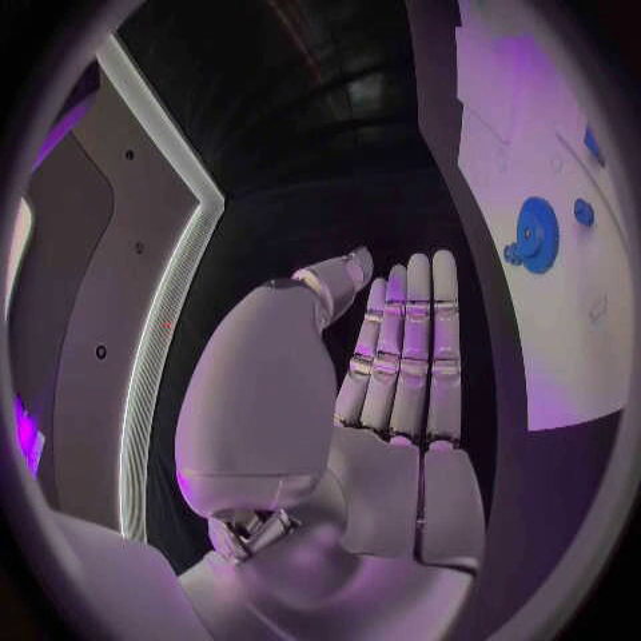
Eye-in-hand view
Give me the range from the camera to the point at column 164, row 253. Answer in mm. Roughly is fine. 1083
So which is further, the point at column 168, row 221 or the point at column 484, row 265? point at column 168, row 221
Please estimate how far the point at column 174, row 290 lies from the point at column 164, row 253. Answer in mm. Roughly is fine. 271
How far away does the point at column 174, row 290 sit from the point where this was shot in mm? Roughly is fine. 1120
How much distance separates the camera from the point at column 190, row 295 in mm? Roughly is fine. 1159
